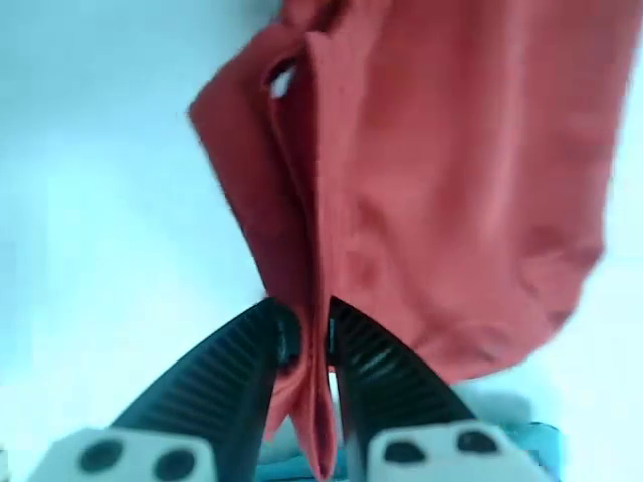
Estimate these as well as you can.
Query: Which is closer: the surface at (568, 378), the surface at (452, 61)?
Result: The surface at (452, 61)
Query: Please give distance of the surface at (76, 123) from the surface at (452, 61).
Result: Approx. 12.6 cm
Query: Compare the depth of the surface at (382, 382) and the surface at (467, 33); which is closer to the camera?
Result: The surface at (382, 382)
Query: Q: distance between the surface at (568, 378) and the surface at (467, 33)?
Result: Approx. 17.2 cm
